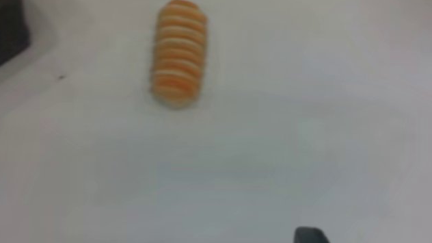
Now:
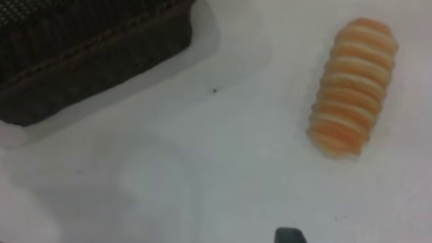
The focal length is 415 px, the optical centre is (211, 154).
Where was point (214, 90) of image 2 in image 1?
[61, 77]
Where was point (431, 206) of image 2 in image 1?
[258, 128]
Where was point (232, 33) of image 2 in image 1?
[69, 29]
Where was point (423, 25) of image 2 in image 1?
[223, 4]
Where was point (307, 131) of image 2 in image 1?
[149, 90]
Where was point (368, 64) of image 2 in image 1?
[185, 29]
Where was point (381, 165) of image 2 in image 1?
[215, 107]
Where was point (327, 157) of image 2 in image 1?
[172, 110]
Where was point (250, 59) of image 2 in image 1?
[90, 47]
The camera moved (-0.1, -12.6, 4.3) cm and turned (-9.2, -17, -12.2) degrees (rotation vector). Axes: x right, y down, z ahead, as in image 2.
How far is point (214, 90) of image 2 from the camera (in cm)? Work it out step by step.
In image 1: (61, 77)
Lens distortion: small
Without the rotation = (61, 77) rotated by (9.2, 17, 12.2) degrees = (212, -6)
Parallax in y = -6 - 90 = -96 px
Pixels from centre = -6 - 154 = -160 px
Depth = (focal length × move down - pixels from centre × move ahead) / parallax = (415 × (-12.6) - (-160) × 4.3) / (-96) = (-5229 - (-688)) / (-96) = -4541 / (-96) = 47.3 cm
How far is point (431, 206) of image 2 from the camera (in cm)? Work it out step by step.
In image 1: (258, 128)
Lens distortion: small
Without the rotation = (258, 128) rotated by (9.2, 17, 12.2) degrees = (406, 81)
Parallax in y = 81 - 206 = -125 px
Pixels from centre = 81 - 154 = -73 px
Depth = (focal length × move down - pixels from centre × move ahead) / parallax = (415 × (-12.6) - (-73) × 4.3) / (-125) = (-5229 - (-313.9)) / (-125) = -4915.1 / (-125) = 39.3 cm
